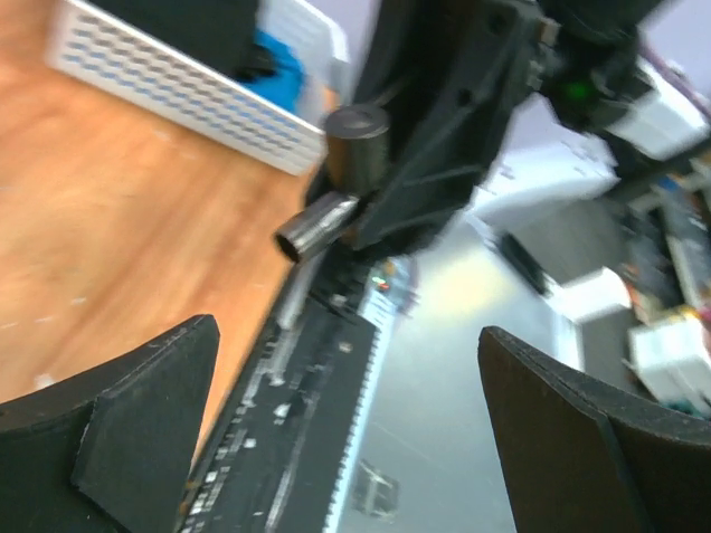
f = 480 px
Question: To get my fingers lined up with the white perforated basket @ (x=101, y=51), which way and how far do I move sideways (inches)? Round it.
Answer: Just about 8 inches to the left.

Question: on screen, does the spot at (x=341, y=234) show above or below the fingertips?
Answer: The spot at (x=341, y=234) appears above the fingertips in the photo.

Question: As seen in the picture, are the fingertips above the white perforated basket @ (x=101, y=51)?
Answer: No.

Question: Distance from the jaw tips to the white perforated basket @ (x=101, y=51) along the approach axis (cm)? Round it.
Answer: Approximately 31 centimeters.

